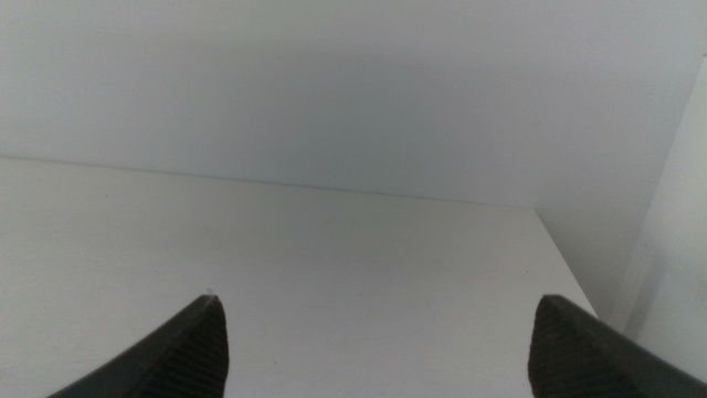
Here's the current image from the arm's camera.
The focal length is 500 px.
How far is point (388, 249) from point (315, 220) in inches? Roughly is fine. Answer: About 4 inches.
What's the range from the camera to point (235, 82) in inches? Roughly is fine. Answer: About 24 inches.
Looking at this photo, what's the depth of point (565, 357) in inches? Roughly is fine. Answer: About 4 inches.
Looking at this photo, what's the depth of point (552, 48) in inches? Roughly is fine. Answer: About 22 inches.
